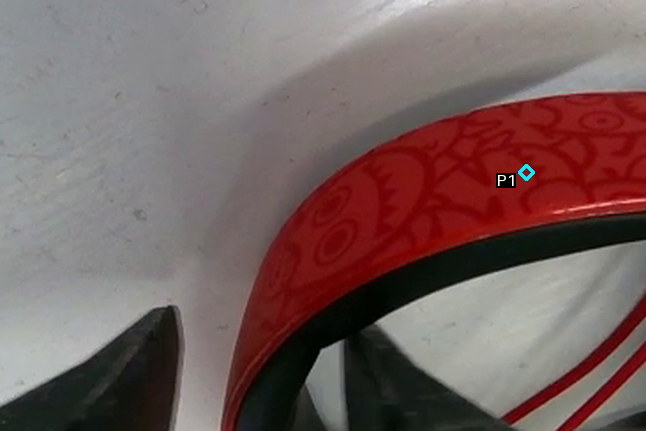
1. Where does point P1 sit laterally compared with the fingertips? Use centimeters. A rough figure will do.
right: 4
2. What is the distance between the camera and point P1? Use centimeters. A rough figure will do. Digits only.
11
